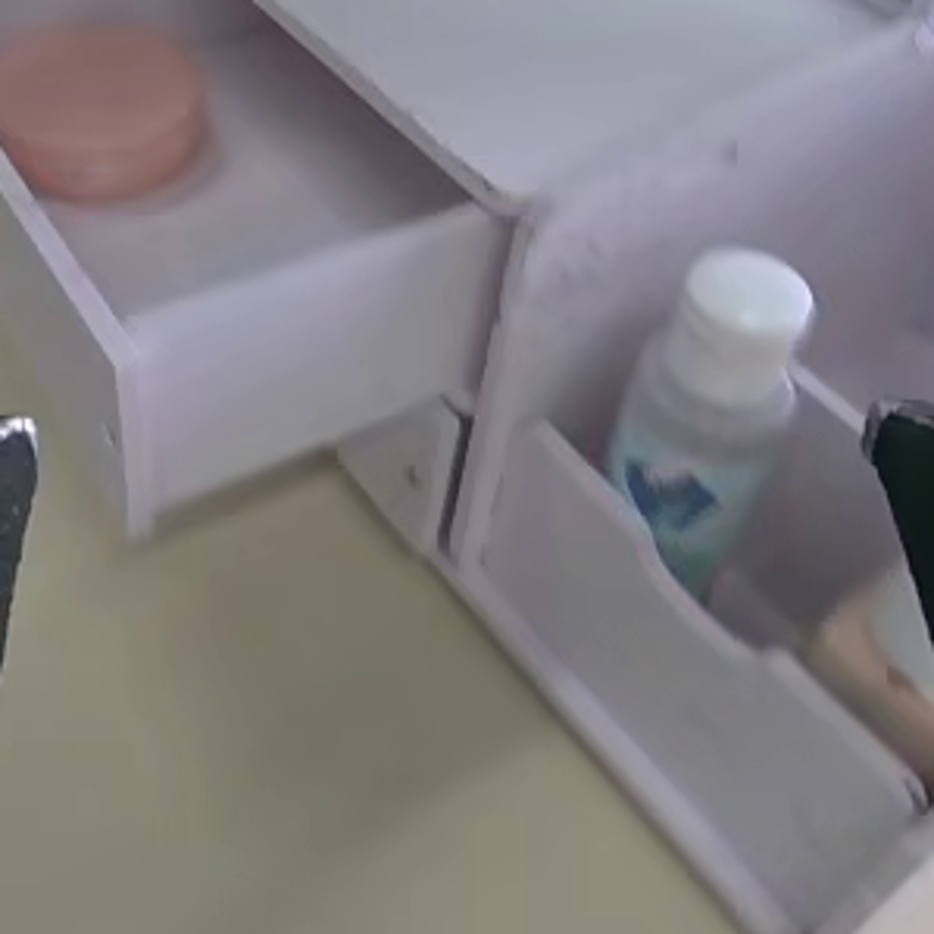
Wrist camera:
the bottle at pixel (707, 410) width	0.030 metres
the bottle at pixel (707, 410) estimated length	0.057 metres
